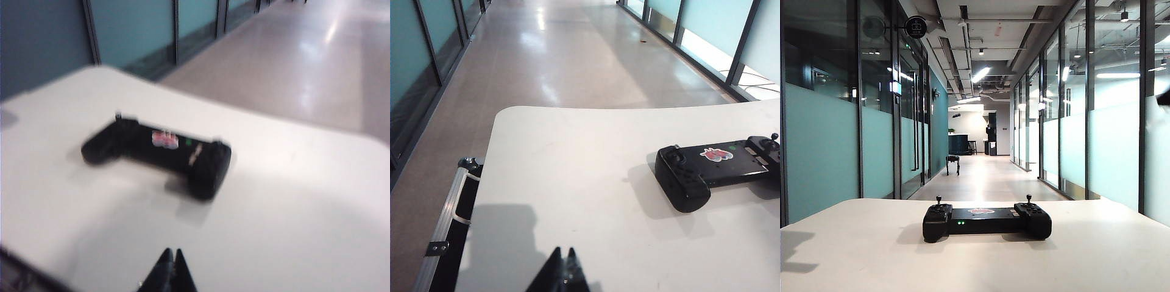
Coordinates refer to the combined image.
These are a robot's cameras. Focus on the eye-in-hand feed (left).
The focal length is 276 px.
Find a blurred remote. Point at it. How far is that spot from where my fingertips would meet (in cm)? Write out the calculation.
Where the fingertips would meet: at (172, 253), depth ≈ 9.6 cm
Blurred remote: at (161, 154), depth ≈ 42.3 cm
Ahead = object depth - fingertip depth = 42.3 - 9.6 = 32.7 cm
Right of the fingertips ≈ -4.7 cm
Down from the fingertips ≈ -2.2 cm
Distance = √(ahead² + right² + down²) = √(32.7² + (-4.7)² + (-2.2)²) = 33.1 cm
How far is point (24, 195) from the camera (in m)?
0.385
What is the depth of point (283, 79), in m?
2.533
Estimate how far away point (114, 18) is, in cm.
171.5
